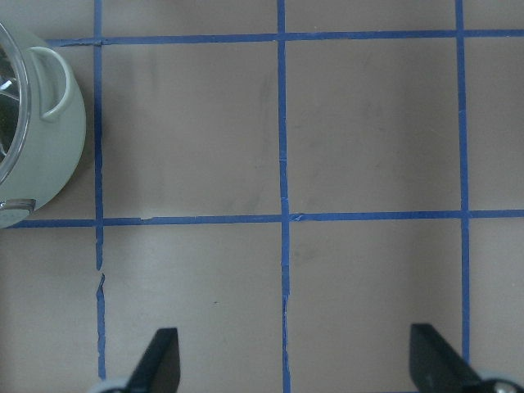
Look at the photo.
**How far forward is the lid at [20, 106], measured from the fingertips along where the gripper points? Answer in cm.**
21.8 centimetres

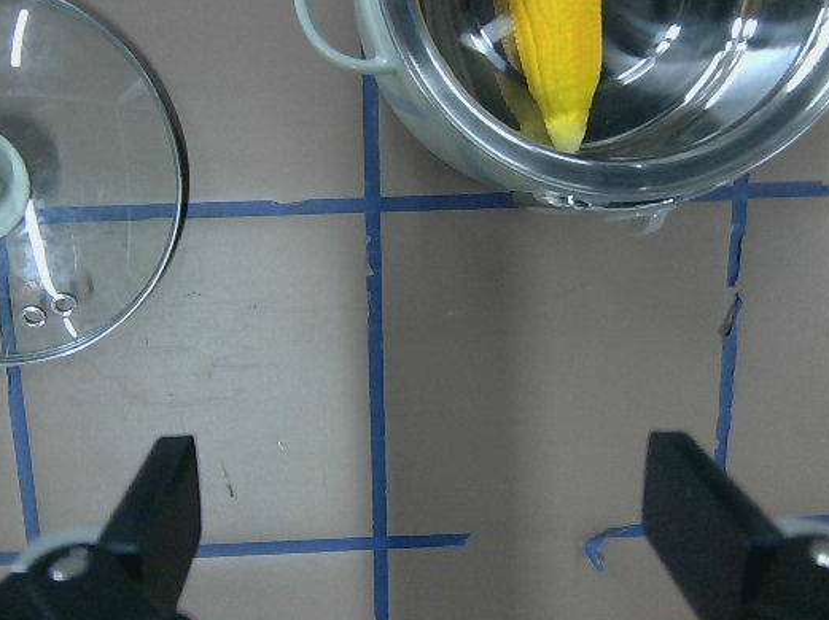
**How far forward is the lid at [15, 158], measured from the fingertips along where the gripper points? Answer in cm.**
28.5 centimetres

